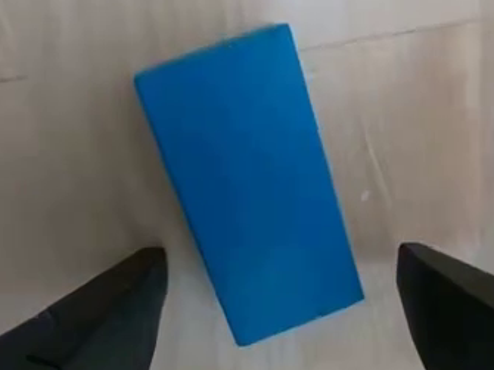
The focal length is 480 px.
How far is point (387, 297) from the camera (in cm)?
11.0
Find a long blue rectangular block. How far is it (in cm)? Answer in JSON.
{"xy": [224, 96], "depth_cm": 8.3}
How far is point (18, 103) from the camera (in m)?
0.09
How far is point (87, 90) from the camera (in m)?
0.09
